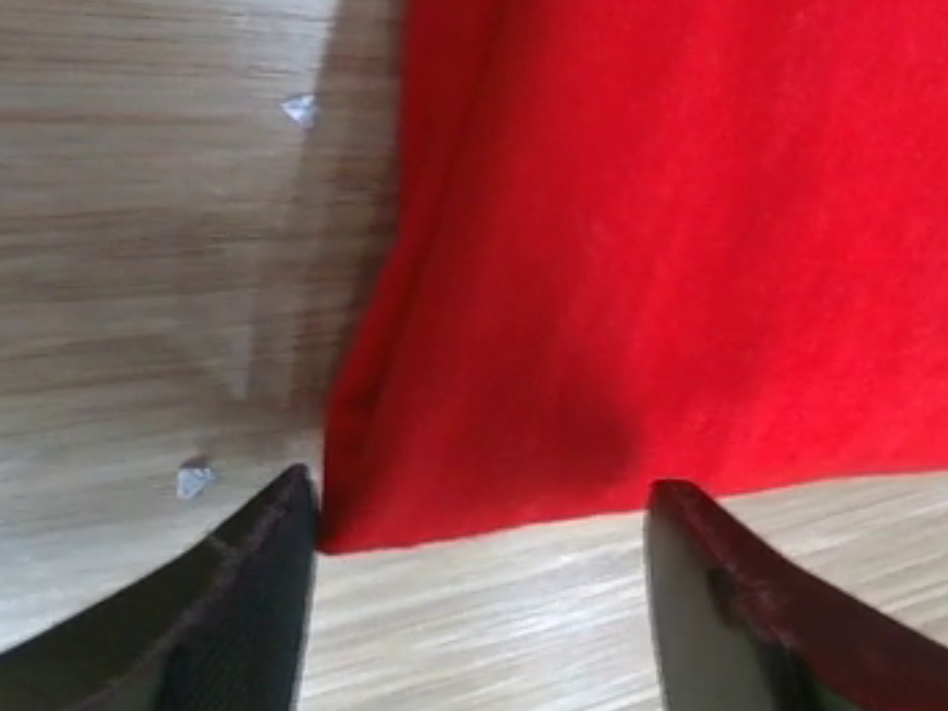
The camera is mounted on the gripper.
From the tips of the fingers, how far is it to the red cloth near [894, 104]? In m, please. Answer in a sentence.
Distance from the claw tips to the red cloth is estimated at 0.084 meters.
